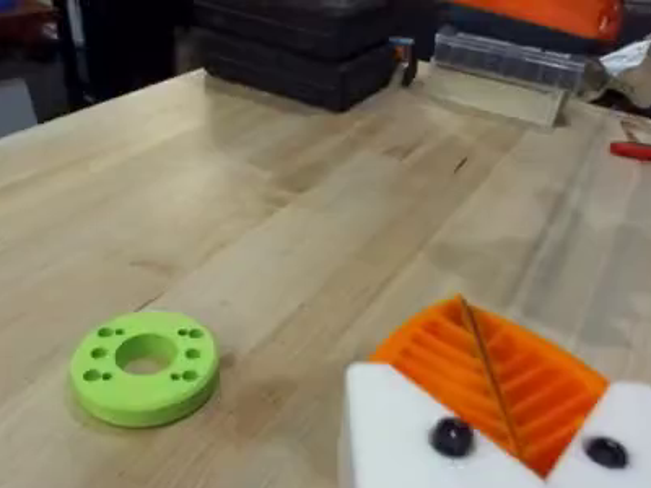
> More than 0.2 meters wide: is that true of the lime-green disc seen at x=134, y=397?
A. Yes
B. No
B
